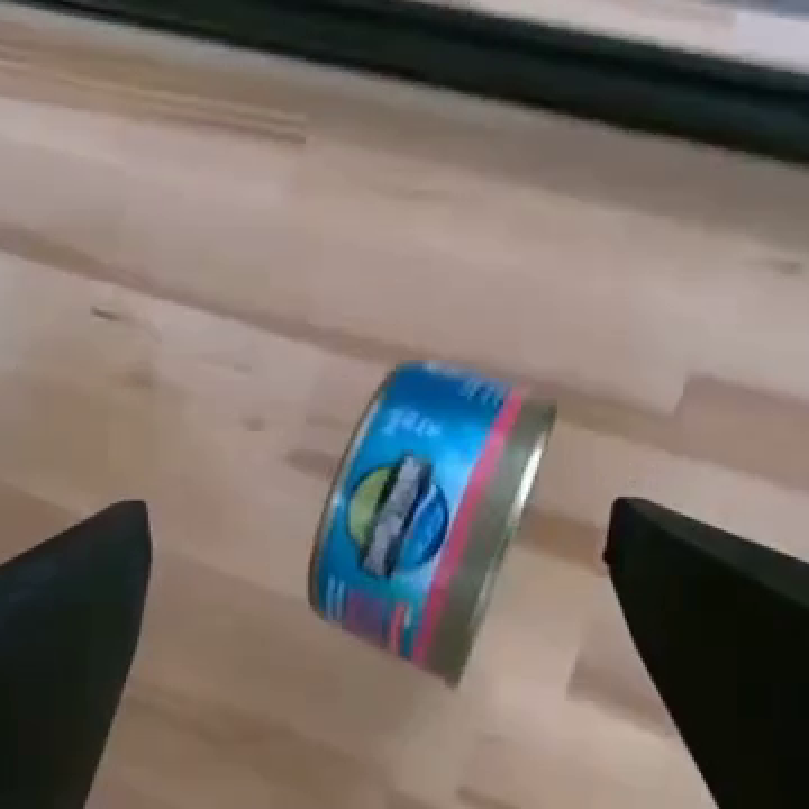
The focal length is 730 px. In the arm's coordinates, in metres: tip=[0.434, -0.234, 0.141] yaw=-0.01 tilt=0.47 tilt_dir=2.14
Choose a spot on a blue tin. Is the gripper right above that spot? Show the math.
Blue tin: pixel (425, 517)
Going straight down, the gripper lands at: (435, 493)
Error right in the image ≈ -0.003 m
Error up in the image ≈ -0.006 m
Image right, in the arm's axes = (cos(yaw), sin(yaw)) = (cos(-0.01), sin(-0.01)) = (1.000, -0.010)
Image up, in the arm's axes = (-sin(yaw), cos(yaw)) = (0.010, 1.000)
Move = error right * image right + error up * image up = -0.003 * (1.000, -0.010) + (-0.006) * (0.010, 1.000) = (-0.003, -0.006) m
Target = tip + move = (0.434, -0.234) + (-0.003, -0.006) = (0.431, -0.240) m
Distance to move = sqrt((-0.003)^2 + (-0.006)^2) = 0.007 m
Lined up (within 0.02 m)? 0.007 < 0.02, so yes
